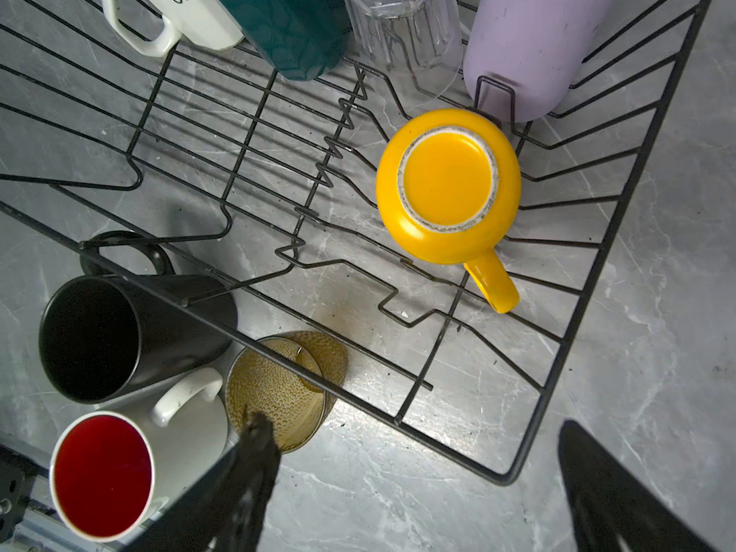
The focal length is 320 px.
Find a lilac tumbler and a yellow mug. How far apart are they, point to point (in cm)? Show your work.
Lilac tumbler: at (543, 10), depth ≈ 16.6 cm
Yellow mug: at (449, 179), depth ≈ 16.6 cm
Gap in the image plane ≈ 9.4 cm
Depth gap = 16.6 − 16.6 = 0.0 cm
Distance = √(gap in the image plane² + depth gap²) = √(9.4² + 0.0²) = 9.4 cm
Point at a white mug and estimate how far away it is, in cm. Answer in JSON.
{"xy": [136, 452], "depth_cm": 27.5}
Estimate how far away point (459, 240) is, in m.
0.165
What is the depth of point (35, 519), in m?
0.315
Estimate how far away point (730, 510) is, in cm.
25.2
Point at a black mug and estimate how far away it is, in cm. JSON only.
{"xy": [116, 341], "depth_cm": 26.5}
